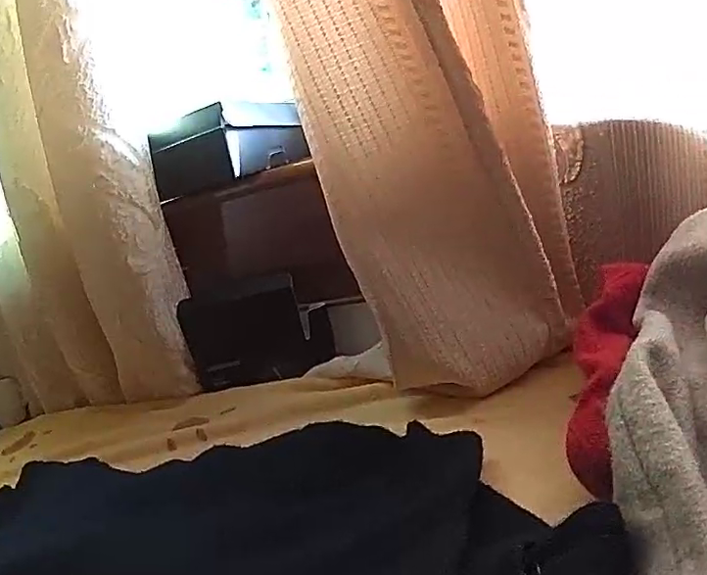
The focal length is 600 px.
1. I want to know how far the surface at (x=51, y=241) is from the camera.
464 millimetres
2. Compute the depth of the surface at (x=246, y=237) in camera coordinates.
470 millimetres
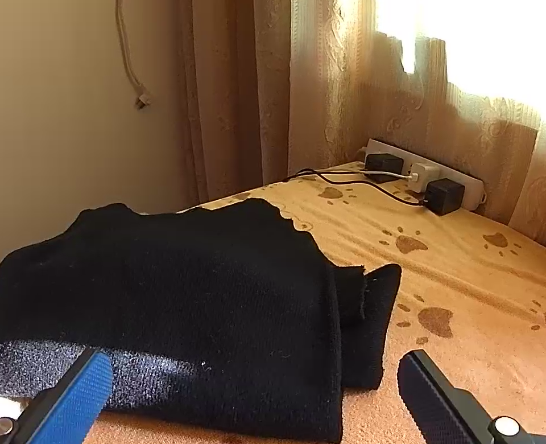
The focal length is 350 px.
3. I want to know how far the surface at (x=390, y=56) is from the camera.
573 millimetres
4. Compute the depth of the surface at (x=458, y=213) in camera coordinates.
504 millimetres
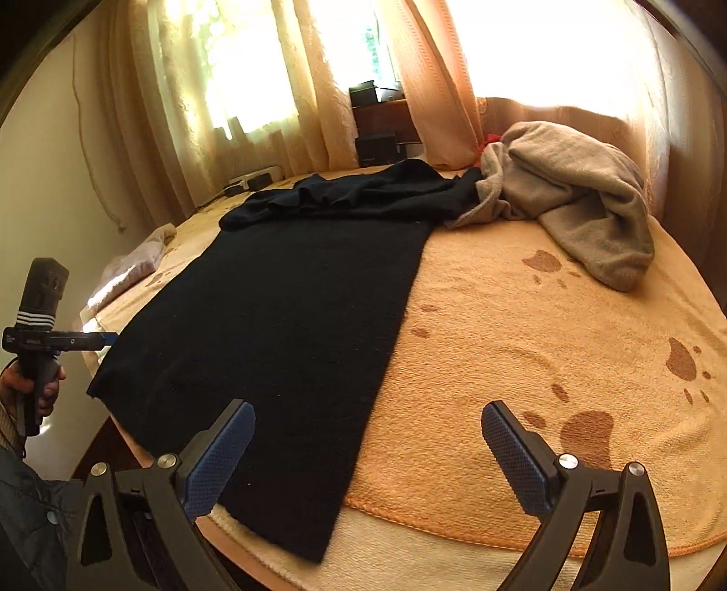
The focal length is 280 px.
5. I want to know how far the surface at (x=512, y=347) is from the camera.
157 millimetres
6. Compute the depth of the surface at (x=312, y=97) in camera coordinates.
496 millimetres
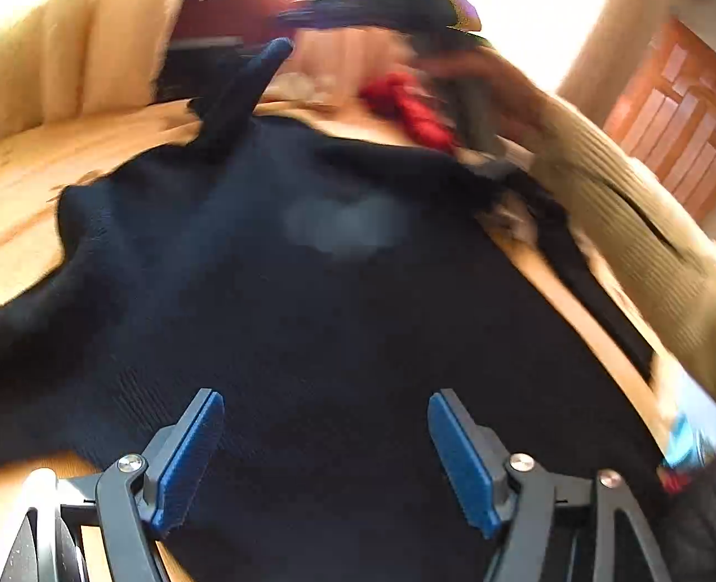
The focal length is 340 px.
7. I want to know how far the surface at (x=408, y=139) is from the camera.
417 millimetres
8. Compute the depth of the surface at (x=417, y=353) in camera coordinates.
189 millimetres
